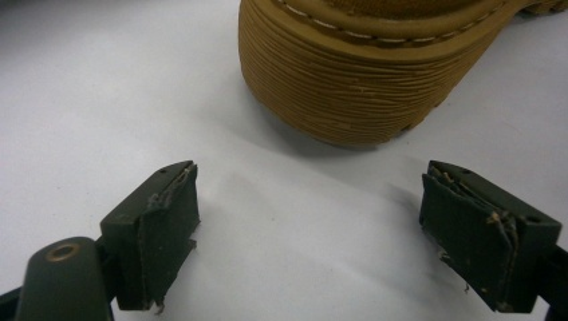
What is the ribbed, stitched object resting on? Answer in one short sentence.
It is resting on a smooth white surface.
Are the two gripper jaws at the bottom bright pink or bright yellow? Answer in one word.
Black
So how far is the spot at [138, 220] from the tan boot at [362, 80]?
around 2.6 inches
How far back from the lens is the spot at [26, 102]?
around 5.1 inches
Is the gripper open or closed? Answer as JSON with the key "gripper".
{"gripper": "open"}
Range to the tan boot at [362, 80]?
around 3.1 inches
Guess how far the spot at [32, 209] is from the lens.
around 4.2 inches
